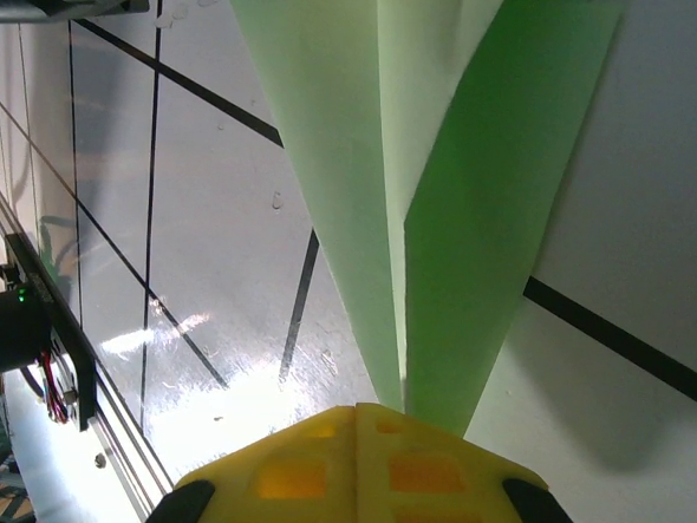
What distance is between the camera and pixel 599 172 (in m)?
0.072

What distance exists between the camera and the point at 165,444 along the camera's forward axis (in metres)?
0.239

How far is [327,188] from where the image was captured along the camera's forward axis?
0.115 metres

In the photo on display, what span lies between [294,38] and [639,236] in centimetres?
8.8

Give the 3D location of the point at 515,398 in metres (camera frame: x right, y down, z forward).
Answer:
(0.032, 0.026, 0.090)

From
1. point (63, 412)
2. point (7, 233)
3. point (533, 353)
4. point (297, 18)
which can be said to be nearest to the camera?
point (533, 353)

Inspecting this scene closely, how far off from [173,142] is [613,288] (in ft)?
0.504

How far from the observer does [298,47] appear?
11.3 centimetres

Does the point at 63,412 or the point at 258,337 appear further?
the point at 63,412

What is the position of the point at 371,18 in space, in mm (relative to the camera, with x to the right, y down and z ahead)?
(5, -50, 96)

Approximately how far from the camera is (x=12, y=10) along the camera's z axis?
2.84 inches

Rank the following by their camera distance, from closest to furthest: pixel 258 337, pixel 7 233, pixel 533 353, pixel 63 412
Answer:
pixel 533 353, pixel 258 337, pixel 63 412, pixel 7 233

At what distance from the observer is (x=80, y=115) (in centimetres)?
24.1

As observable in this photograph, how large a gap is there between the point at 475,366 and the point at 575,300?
23 millimetres

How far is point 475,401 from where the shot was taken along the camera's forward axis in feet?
0.314

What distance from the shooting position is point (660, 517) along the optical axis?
7.5 cm

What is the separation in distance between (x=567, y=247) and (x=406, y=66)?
0.044 meters

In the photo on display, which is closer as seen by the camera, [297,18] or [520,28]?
[520,28]

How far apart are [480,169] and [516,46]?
0.020 metres

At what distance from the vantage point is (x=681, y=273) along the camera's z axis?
6.7cm

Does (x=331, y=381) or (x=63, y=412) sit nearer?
(x=331, y=381)

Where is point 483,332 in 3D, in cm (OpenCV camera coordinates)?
(2.6, 1.3, 8.9)

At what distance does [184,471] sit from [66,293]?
0.183 m
